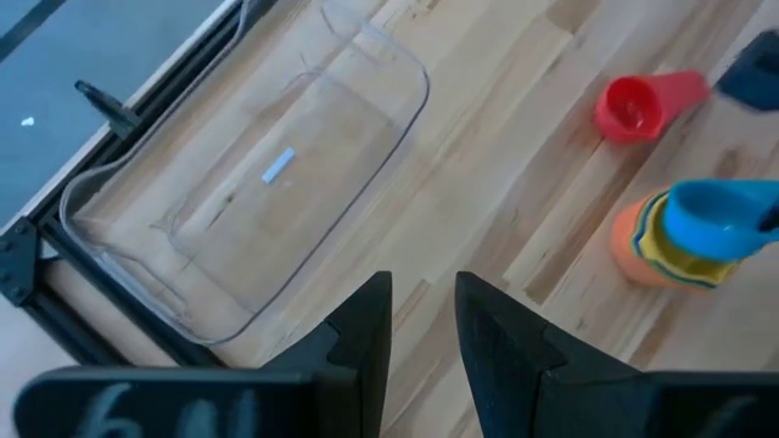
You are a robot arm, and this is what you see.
Prompt: With col = 1 - int(2 * x / width), which index would the blue cup near (718,208) get, column 0 or column 1?
Options: column 1 | column 0
Response: column 0

Prompt: Does the red cup near (642,101) appear somewhere other than right of the photo's centre?
Options: yes | no
Response: no

Prompt: On a centred gripper, which side is a bumper pad against the red cup near (642,101) least needed, right or left?
Options: left | right
Response: left

Prompt: If this photo were flipped upside down, would the red cup near (642,101) appear above the blue cup near (718,208)?
Options: no | yes
Response: no

Prompt: Would turning the camera left reduce the error in centring the blue cup near (718,208)?
Options: no | yes
Response: no

